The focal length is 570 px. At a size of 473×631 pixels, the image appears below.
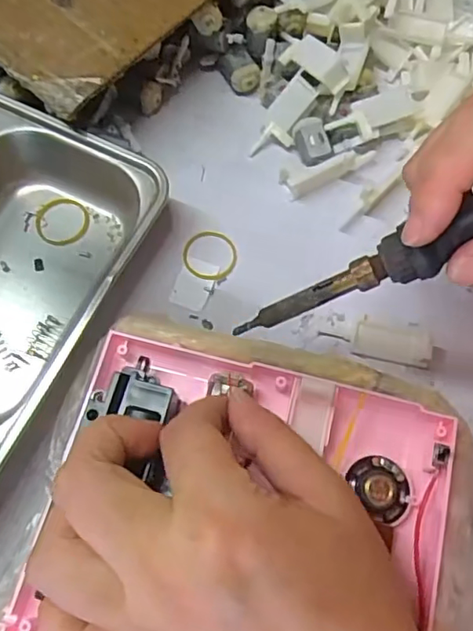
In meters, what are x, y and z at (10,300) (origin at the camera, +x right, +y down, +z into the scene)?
(-0.123, -0.008, 0.310)

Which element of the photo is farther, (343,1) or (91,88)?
(343,1)

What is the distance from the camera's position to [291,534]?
0.17 meters

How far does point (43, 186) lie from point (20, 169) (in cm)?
1.6

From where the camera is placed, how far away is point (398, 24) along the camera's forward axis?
1.137ft

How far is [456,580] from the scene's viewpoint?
0.757 ft

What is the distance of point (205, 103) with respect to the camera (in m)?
0.36

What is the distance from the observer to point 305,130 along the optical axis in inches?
13.00

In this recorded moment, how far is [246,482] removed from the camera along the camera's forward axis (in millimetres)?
183

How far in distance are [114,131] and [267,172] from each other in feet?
0.31

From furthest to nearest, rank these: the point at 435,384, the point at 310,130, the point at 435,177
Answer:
the point at 310,130 → the point at 435,384 → the point at 435,177

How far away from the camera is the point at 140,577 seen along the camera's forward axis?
0.575ft

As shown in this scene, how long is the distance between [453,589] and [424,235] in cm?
14.5

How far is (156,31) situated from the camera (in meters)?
0.30

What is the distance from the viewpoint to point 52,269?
0.32 metres

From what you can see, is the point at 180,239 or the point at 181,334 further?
the point at 180,239

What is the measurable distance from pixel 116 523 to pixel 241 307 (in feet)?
0.52

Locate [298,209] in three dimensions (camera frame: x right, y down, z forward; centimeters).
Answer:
(3.7, -6.3, 33.2)

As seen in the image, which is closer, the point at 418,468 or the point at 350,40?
the point at 418,468

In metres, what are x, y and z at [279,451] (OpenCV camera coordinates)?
(0.016, 0.051, 0.212)

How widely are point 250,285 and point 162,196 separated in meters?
0.07

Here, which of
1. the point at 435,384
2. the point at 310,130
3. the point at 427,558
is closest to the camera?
the point at 427,558

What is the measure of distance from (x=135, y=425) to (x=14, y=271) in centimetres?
15.1
